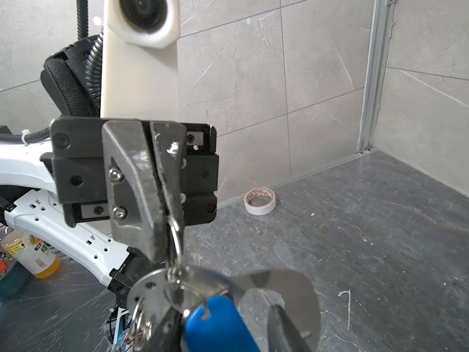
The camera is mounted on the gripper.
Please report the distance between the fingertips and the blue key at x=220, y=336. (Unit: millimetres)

12 millimetres.

